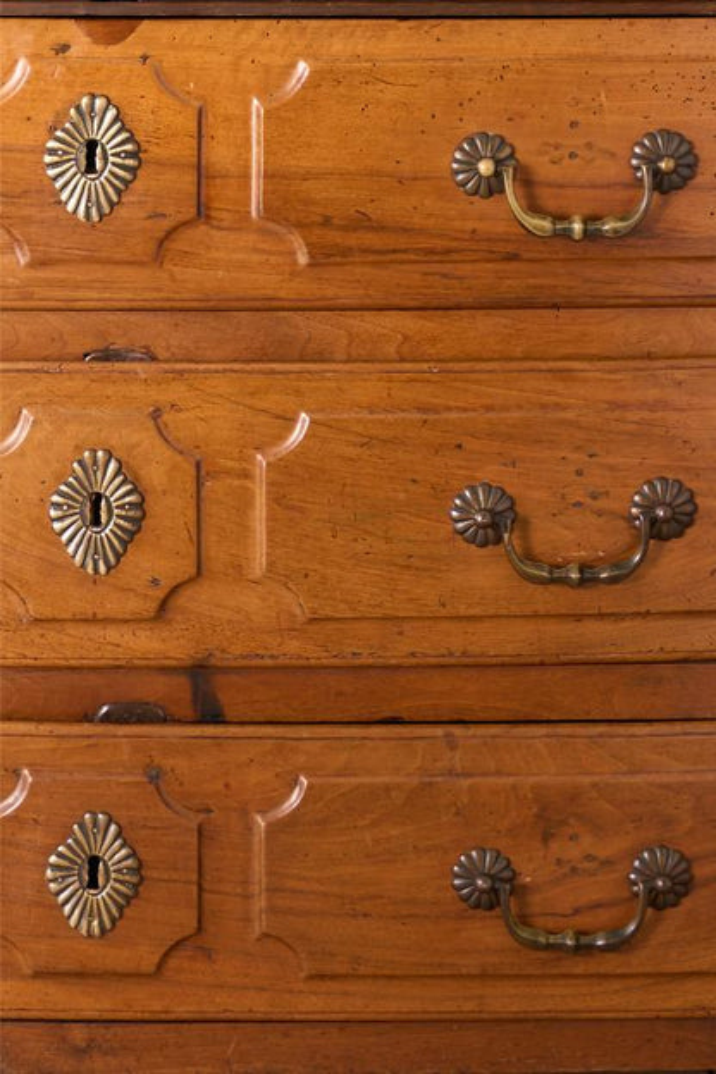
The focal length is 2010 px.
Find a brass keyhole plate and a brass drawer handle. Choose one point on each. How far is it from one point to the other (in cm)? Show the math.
Brass keyhole plate: pixel (92, 159), depth ≈ 110.5 cm
Brass drawer handle: pixel (648, 166), depth ≈ 109.3 cm
Gap across the image ≈ 30.4 cm
Depth gap = 110.5 - 109.3 = 1.2 cm
Total distance = √(gap across the image² + depth gap²) = √(30.4² + 1.2²) = 30.4 cm
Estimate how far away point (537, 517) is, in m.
1.113
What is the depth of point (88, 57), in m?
1.104
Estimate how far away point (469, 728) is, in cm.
111.8
